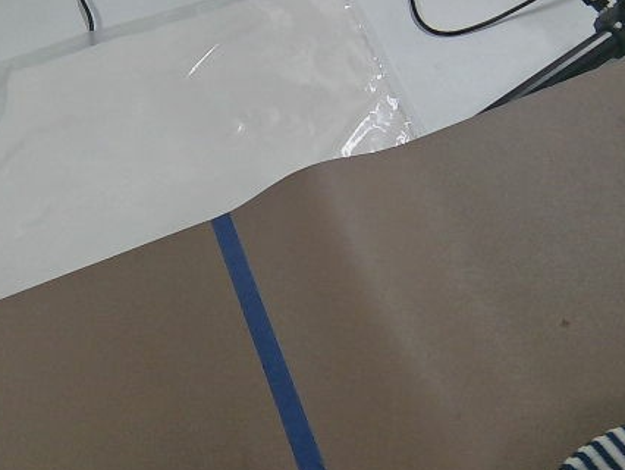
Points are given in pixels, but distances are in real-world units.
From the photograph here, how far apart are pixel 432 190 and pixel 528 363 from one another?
0.310ft

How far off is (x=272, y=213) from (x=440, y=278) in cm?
8.8

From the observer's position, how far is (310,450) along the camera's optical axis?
277mm

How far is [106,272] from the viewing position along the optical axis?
1.090ft

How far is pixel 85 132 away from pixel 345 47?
0.210 metres

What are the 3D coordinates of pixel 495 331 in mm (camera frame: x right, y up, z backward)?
(78, -41, -292)

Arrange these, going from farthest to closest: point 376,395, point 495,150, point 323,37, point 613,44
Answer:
1. point 323,37
2. point 613,44
3. point 495,150
4. point 376,395

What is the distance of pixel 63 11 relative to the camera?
0.597 meters

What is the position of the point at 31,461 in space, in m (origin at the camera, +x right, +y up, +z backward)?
(-0.120, -0.097, -0.290)

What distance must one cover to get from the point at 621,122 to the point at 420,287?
0.134 meters

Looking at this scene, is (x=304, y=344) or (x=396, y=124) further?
(x=396, y=124)

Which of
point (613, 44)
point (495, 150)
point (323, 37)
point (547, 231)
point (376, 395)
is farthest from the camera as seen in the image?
point (323, 37)

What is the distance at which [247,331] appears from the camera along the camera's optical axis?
12.08 inches

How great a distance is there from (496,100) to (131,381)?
325 mm

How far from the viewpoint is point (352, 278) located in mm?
312

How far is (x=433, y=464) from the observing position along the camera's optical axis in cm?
26.8

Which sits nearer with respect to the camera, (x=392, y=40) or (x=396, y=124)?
(x=396, y=124)

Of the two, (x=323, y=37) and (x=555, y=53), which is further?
(x=323, y=37)

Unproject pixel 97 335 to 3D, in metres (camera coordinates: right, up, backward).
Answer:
(-0.100, -0.047, -0.316)

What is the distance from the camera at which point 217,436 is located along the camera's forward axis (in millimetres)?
285

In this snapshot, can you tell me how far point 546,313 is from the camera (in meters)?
0.294

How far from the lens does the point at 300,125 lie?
19.58 inches

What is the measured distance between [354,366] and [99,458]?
11.4 centimetres
